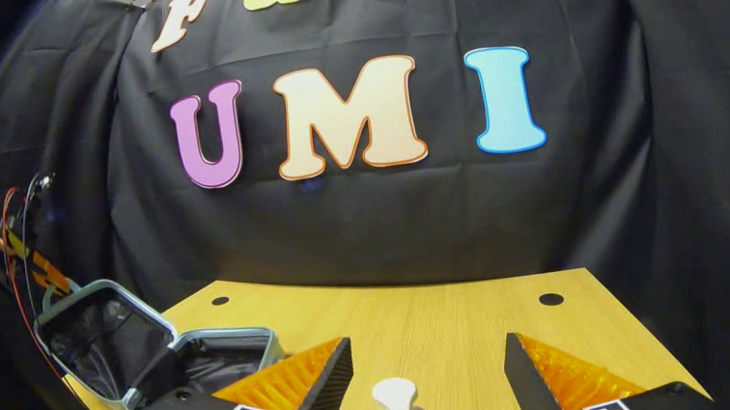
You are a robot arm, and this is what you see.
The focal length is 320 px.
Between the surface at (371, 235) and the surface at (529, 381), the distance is 66.5 centimeters.
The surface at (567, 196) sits 61.9 centimeters from the camera.
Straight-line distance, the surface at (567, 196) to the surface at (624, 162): 20.2 centimeters.
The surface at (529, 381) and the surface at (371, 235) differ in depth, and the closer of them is the surface at (529, 381).
